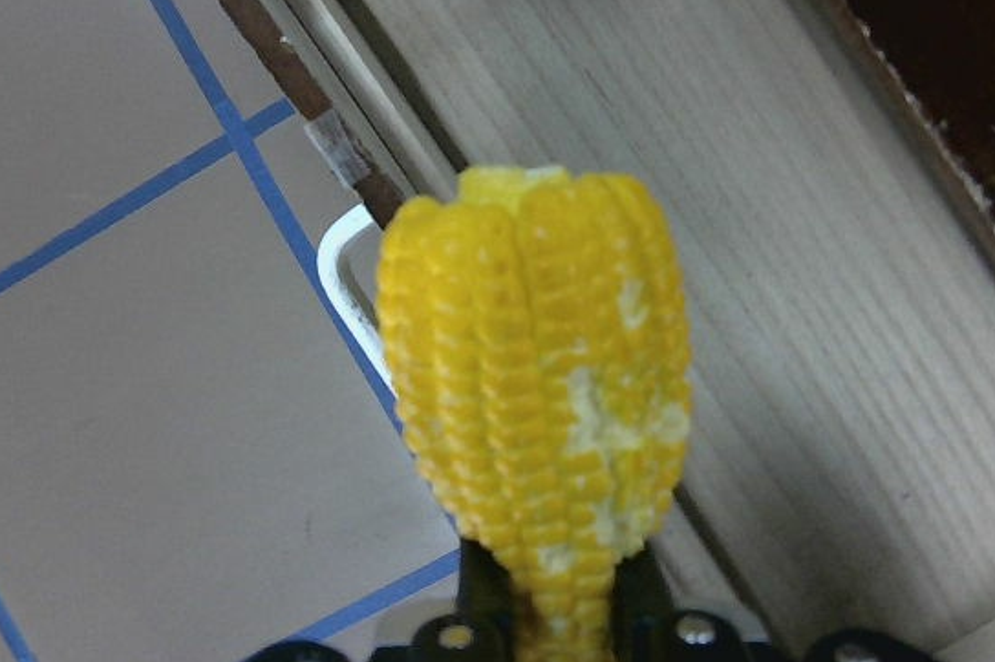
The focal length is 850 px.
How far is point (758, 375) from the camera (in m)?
0.297
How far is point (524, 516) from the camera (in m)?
0.129
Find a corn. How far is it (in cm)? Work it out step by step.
Position in the image: (534, 320)
Endpoints: (405, 431), (686, 431)
Apparent span = 686 − 405 = 281 px
Actual span ≈ 4.5 cm
Depth = focal length × actual span ÷ apparent span = 850 × 4.5 ÷ 281 = 13.6 cm
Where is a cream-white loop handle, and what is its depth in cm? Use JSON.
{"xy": [352, 302], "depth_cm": 28.2}
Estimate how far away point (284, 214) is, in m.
0.426
